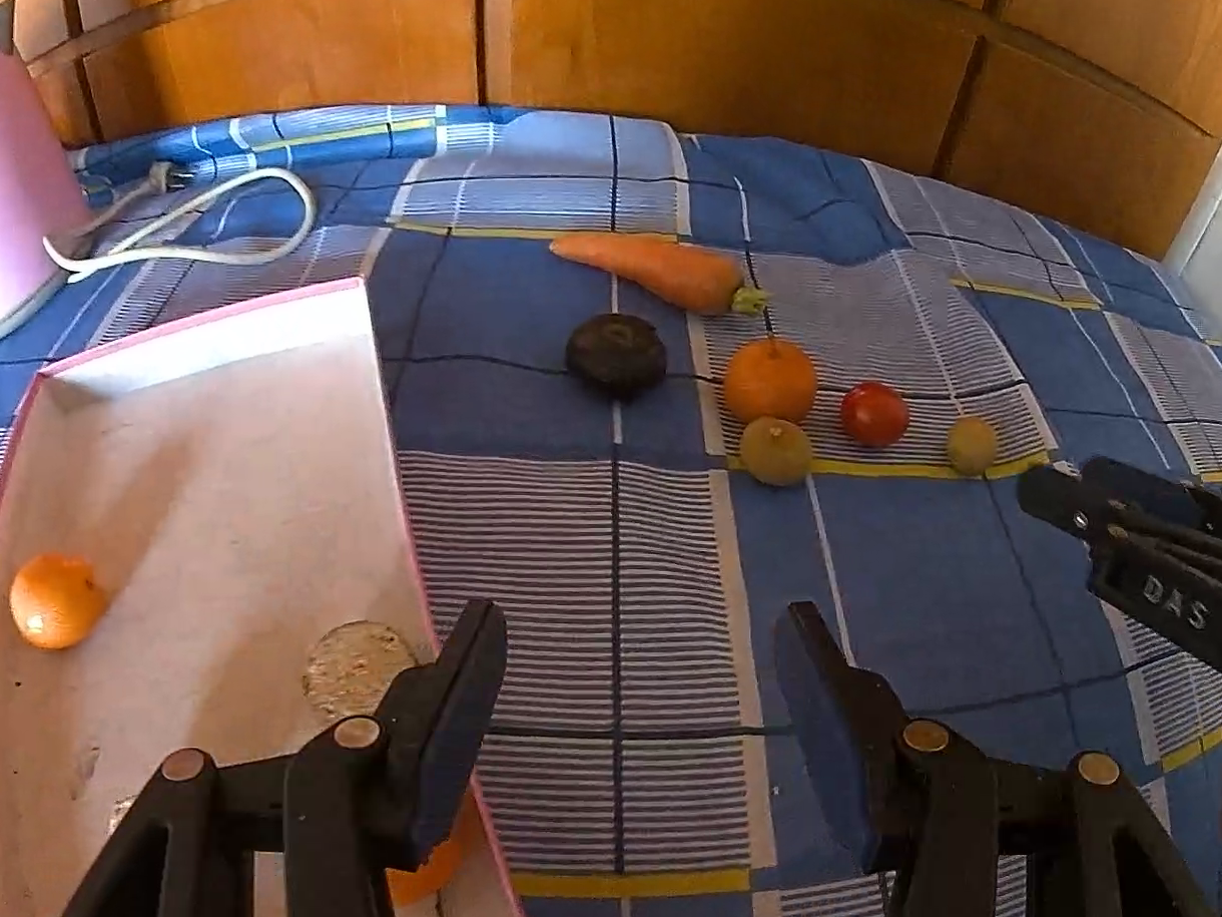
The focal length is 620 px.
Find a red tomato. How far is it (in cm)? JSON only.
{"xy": [873, 415], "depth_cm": 24.6}
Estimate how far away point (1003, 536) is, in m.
0.232
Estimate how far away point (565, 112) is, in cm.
39.9
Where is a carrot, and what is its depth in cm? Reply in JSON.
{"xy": [695, 279], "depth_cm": 28.6}
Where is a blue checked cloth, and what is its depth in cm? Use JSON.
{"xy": [695, 908], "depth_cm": 13.4}
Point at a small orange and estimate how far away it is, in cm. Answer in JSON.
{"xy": [768, 379], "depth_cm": 23.8}
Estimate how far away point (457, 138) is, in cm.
40.2
